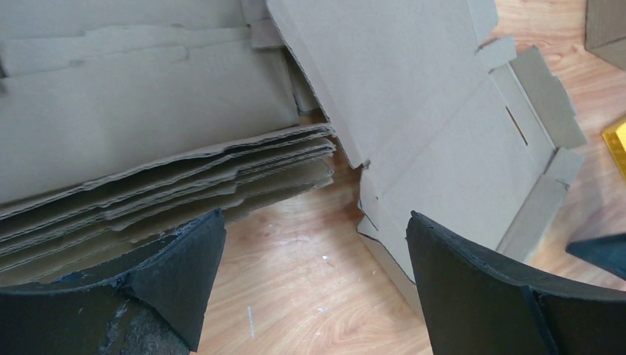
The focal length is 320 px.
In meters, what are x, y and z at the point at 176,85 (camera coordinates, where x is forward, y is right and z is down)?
(0.182, -0.082, -0.054)

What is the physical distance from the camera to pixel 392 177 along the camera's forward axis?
27.6 cm

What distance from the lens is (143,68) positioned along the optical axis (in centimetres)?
17.6

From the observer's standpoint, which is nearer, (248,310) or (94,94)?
(94,94)

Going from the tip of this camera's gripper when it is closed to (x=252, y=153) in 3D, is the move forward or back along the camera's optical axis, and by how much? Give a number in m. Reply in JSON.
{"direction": "forward", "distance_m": 0.019}

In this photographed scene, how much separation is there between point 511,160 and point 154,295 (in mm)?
358

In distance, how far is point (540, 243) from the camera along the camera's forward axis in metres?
0.35

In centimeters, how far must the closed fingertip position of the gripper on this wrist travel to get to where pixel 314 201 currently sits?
9.9

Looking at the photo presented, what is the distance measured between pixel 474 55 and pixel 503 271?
0.992 feet

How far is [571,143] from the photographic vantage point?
1.219 feet

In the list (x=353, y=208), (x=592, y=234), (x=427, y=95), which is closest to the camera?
(x=353, y=208)

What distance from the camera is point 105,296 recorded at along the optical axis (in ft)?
0.21

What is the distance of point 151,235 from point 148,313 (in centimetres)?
8.5

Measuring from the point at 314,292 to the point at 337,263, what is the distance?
29 millimetres

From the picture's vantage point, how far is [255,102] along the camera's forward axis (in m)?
0.20

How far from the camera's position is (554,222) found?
36.2 centimetres

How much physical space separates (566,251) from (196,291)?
419 mm

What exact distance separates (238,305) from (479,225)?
9.41 inches

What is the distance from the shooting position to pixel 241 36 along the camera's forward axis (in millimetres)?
196

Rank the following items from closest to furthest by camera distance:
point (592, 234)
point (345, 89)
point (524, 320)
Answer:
point (524, 320) → point (345, 89) → point (592, 234)

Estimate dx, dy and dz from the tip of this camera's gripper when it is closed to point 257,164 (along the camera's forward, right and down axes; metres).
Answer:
(0.008, -0.029, -0.025)

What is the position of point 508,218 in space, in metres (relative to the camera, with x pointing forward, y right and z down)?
(0.332, 0.199, 0.040)

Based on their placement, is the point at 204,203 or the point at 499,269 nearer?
the point at 499,269

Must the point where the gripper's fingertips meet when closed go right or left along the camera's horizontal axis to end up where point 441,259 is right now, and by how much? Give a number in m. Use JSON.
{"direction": "right", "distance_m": 0.043}

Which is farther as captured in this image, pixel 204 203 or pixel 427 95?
pixel 427 95

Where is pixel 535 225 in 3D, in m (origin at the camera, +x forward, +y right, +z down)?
(0.347, 0.238, 0.050)

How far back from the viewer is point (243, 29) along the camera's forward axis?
19.8cm
